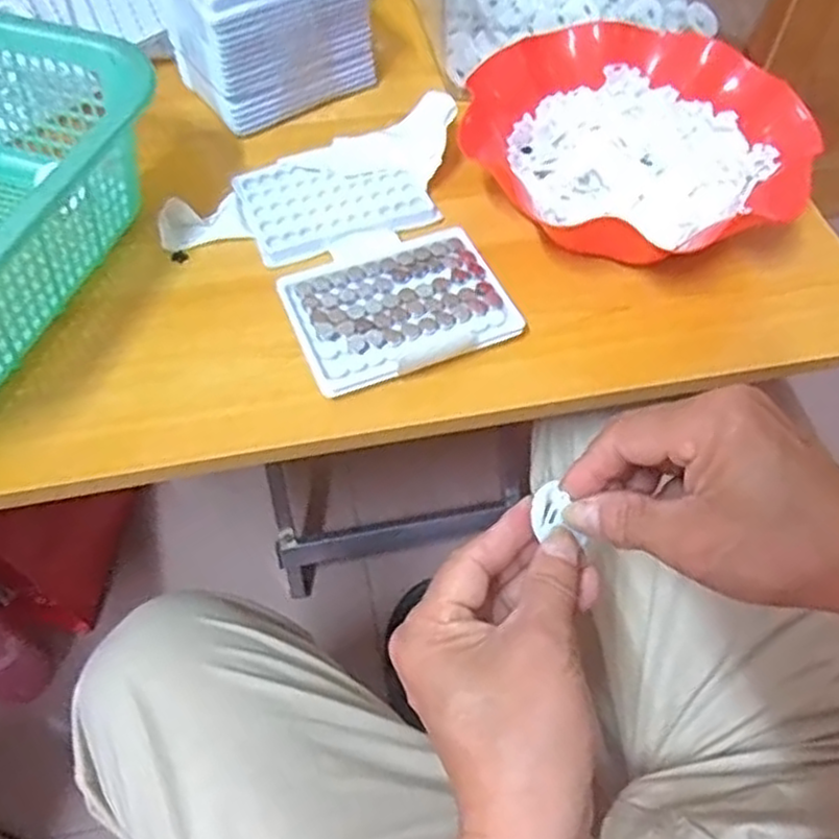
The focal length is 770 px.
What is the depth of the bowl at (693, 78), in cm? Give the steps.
Edges: (461, 117), (813, 176)
Physical size ≈ 24.9 cm
Size in pixels = √((813 - 461)² + (176 - 117)²) = 357 px
Depth = focal length · physical size / size in pixels = 770 · 24.9 / 357 = 53.7 cm
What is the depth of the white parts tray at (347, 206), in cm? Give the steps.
Edges: (245, 226), (416, 178)
Physical size ≈ 12.5 cm
Size in pixels = √((416 - 245)² + (226 - 178)²) = 178 px
Depth = focal length · physical size / size in pixels = 770 · 12.5 / 178 = 54.1 cm
